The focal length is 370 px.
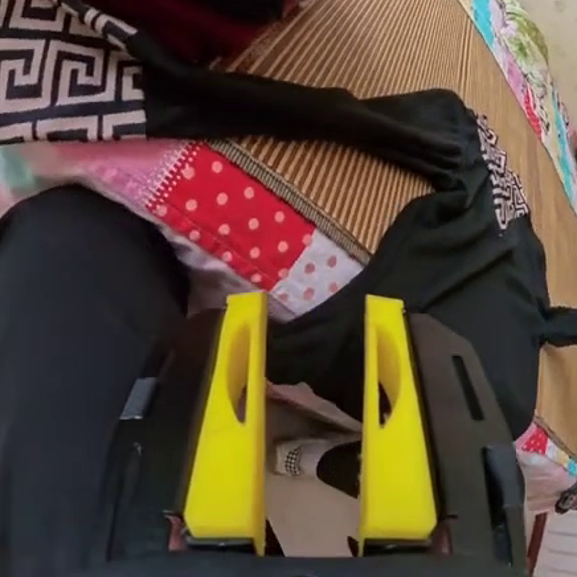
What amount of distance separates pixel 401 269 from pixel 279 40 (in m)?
0.255

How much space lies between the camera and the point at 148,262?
0.255 meters

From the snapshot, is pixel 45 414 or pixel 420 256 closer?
pixel 45 414

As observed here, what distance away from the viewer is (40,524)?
15.6 centimetres

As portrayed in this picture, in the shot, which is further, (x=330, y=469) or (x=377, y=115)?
(x=330, y=469)

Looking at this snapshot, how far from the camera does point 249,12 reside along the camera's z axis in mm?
216

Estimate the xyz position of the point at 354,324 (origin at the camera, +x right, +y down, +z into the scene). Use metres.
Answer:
(0.057, 0.032, 0.319)

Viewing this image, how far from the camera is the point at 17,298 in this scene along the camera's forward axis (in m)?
0.200

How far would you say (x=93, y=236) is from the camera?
234mm

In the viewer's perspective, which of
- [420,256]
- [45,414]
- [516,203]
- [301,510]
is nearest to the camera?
[45,414]

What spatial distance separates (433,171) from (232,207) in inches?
10.32

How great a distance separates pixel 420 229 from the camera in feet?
1.210

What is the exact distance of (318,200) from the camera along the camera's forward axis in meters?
0.303

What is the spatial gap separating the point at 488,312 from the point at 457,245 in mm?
118

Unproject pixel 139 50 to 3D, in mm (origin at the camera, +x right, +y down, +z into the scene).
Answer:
(-94, -146, 195)

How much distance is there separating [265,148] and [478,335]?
33.2 centimetres

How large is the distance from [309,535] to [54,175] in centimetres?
112.6

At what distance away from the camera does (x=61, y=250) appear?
0.219 metres

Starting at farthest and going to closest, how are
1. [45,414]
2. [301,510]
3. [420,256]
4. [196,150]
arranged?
[301,510] > [420,256] > [196,150] > [45,414]

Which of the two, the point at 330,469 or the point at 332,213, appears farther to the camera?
the point at 330,469

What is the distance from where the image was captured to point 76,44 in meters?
0.205

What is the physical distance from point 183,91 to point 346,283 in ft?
0.667

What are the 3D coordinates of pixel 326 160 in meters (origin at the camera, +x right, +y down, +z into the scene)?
(0.032, -0.113, 0.318)
